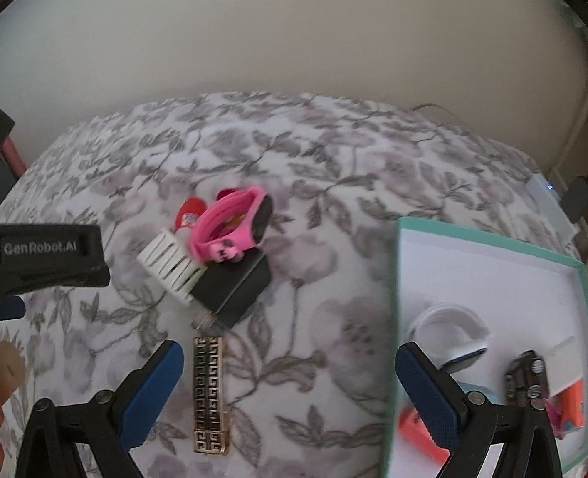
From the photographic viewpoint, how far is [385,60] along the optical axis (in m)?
0.348

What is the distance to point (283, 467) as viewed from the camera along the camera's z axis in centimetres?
11.1

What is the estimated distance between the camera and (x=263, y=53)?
0.386 m

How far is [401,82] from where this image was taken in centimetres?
36.9

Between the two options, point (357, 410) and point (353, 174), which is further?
point (353, 174)

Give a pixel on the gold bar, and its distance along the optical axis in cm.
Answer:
(210, 395), 12.9 cm

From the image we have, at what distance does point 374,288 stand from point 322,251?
0.167ft

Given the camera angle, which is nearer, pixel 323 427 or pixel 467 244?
pixel 323 427

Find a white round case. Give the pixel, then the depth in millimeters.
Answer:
(449,336), 156 millimeters

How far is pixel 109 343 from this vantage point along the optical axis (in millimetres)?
158

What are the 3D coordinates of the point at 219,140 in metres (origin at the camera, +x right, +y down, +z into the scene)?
(-0.097, -0.133, 0.313)

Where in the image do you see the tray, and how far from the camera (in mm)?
(397, 307), 148 mm

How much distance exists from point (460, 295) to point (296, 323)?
0.136 meters

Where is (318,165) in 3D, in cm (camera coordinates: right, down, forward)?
(2.7, -8.1, 27.3)

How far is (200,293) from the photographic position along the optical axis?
14.8cm

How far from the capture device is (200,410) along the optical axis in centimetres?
12.2

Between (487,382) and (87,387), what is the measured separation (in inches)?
12.69

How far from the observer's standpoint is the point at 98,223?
0.788 ft

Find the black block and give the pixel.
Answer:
[233, 293]

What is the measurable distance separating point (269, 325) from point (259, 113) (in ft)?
1.050

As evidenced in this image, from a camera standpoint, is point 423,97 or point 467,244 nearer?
point 467,244

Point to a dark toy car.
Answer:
(526, 380)
